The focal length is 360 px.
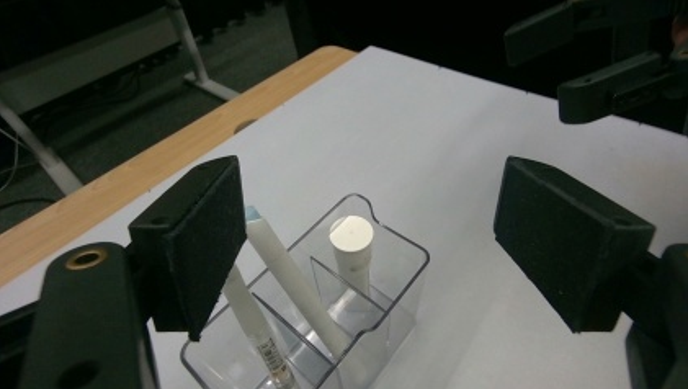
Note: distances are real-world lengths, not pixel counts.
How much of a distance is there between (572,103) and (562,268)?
0.123 metres

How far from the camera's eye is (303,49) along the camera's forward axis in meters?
1.517

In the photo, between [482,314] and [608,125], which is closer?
[482,314]

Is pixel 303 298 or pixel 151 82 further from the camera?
pixel 151 82

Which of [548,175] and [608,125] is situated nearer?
[548,175]

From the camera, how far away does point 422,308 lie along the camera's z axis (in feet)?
0.898

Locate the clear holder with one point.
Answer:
(370, 268)

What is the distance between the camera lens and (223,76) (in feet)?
6.258

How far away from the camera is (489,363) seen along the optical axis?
0.243 meters

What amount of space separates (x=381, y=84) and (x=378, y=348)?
0.385 meters

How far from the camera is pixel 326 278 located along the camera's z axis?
22.4 cm

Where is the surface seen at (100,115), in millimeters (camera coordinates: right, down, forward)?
(-1210, -394, 1753)

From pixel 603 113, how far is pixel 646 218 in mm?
212

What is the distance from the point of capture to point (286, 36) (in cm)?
219.4

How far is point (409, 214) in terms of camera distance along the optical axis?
337 mm

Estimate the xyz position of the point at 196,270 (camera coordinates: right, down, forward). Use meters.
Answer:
(-0.032, 0.016, 0.077)

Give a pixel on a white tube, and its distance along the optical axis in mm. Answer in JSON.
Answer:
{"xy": [350, 244], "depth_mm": 210}

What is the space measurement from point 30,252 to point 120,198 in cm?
9.5

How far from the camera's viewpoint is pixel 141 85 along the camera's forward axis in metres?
1.925
